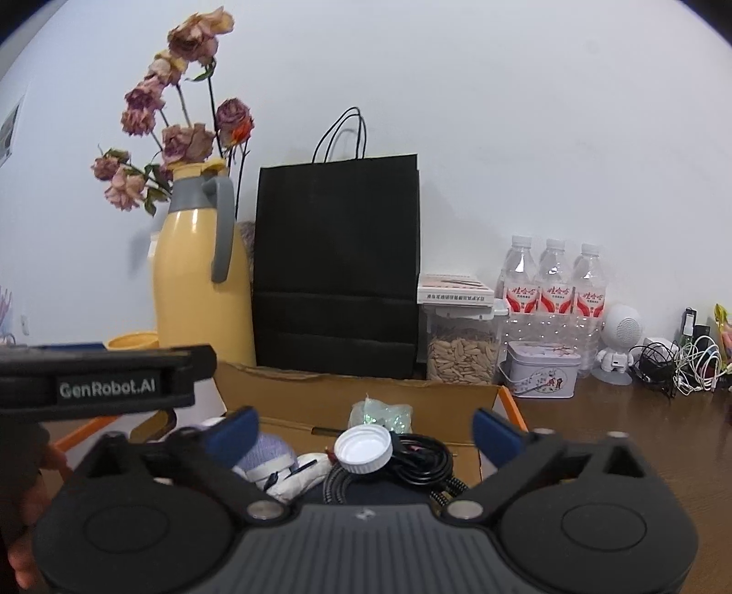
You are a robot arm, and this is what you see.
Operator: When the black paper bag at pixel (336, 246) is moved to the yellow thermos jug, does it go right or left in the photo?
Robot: left
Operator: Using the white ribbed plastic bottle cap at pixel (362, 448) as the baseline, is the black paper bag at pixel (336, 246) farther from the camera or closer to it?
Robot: farther
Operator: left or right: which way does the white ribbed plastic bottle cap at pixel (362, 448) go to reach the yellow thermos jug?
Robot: left
